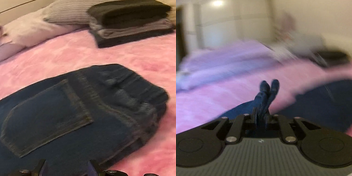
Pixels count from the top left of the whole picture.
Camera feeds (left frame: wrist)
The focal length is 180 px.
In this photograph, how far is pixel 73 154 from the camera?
195 mm

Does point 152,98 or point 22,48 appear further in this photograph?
point 22,48

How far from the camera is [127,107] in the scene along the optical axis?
245 millimetres

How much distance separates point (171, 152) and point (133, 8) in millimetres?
508

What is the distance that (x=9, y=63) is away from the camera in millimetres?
619

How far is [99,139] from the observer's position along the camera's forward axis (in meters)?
0.206

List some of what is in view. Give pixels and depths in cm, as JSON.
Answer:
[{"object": "jeans", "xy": [58, 119], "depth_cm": 24.6}, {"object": "pink blanket", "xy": [150, 57], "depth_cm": 45.5}]

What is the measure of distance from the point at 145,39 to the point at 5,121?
51.9 cm

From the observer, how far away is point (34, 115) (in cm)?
26.3

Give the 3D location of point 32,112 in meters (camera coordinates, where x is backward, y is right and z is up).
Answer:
(-0.268, -0.090, -0.039)

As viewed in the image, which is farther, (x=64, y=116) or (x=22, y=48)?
(x=22, y=48)

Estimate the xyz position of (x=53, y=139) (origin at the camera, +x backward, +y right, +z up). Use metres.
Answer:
(-0.218, -0.045, -0.068)

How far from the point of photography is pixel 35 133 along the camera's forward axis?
0.232 meters

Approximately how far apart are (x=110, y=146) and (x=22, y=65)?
0.477 metres

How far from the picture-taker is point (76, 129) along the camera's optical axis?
22.5 cm

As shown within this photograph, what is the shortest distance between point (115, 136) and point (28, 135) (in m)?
0.124

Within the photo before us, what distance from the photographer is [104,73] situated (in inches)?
12.96

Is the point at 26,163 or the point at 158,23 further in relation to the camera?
the point at 158,23
